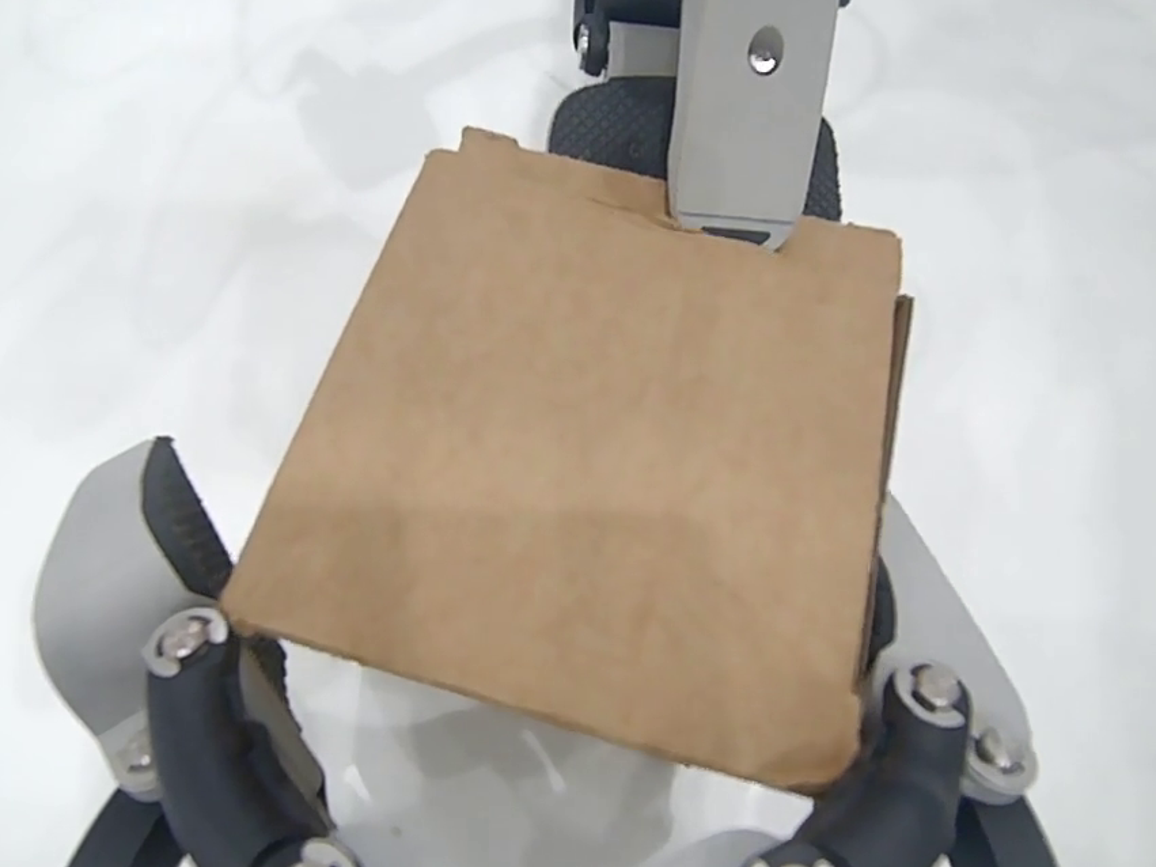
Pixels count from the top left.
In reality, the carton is 8.2 centimeters wide.
